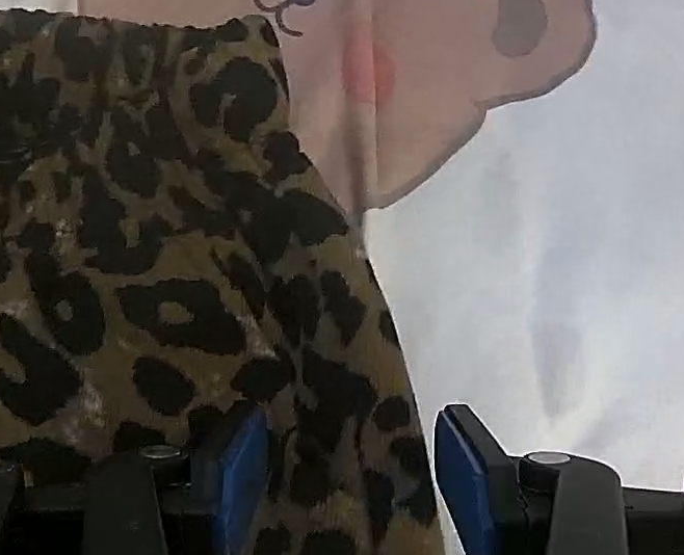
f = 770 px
From the lens, the point at (304, 294) is about 19.1 centimeters away.
Out of the point at (336, 191) and the point at (352, 503), the one further from the camera is the point at (336, 191).
Of the point at (586, 56) and the point at (3, 313), the one sitting further away is the point at (586, 56).
The point at (413, 188) appears at a camera distance of 24.5 centimeters.
A string stretched from the point at (492, 46) to the point at (336, 191) would measure 8.3 centimeters.
The estimated depth of the point at (492, 46) from the camera is 26.7 centimeters.
Going straight from the point at (586, 56) to the point at (413, 188) covers 8.7 centimeters.
